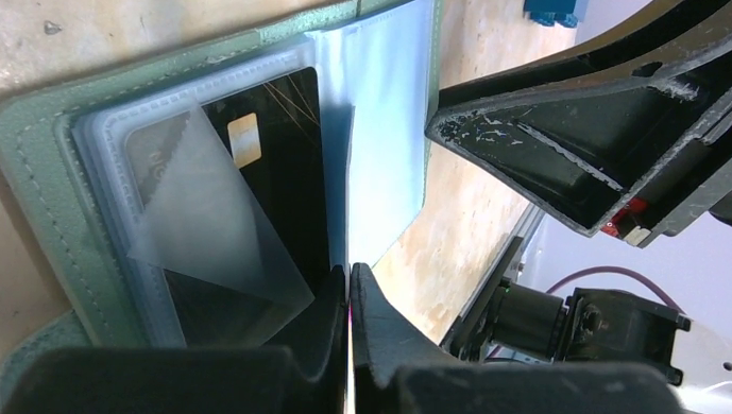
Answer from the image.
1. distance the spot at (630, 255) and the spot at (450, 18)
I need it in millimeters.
About 595 millimeters.
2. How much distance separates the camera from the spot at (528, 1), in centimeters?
I'd estimate 31.6 centimeters.
